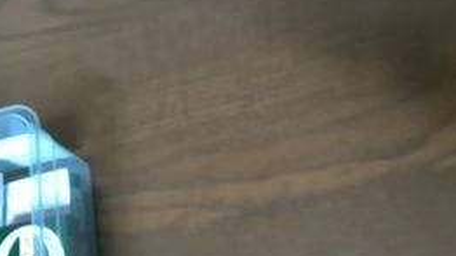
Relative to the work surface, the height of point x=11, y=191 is 1.8 in.
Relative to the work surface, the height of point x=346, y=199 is 0.0 in.
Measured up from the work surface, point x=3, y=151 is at 2.2 in.
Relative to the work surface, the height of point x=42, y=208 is 2.1 in.
